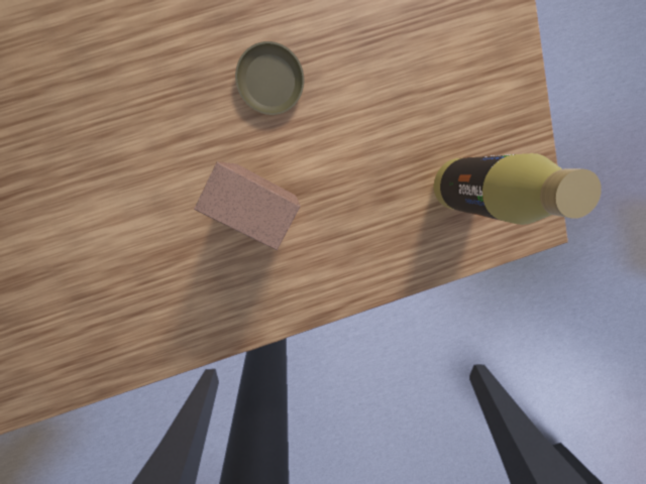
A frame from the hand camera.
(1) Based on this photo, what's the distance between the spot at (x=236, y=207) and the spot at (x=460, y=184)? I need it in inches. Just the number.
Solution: 7.5
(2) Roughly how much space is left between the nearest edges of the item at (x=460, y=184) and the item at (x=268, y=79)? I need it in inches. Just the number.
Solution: 6.1
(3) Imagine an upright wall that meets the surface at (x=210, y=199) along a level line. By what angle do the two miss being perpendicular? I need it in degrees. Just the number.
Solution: 0
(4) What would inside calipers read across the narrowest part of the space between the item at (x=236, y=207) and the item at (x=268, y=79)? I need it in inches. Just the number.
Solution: 2.0
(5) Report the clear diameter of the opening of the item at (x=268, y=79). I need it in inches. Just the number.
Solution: 2.2
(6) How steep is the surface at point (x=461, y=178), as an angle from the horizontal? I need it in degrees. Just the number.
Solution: 90
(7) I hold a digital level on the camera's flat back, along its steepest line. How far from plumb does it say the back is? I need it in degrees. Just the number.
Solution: 76
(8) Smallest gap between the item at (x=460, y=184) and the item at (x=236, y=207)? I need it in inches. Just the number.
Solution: 5.6
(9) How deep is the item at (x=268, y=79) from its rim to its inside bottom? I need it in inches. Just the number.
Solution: 0.3
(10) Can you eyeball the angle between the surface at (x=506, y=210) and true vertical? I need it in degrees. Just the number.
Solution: 23
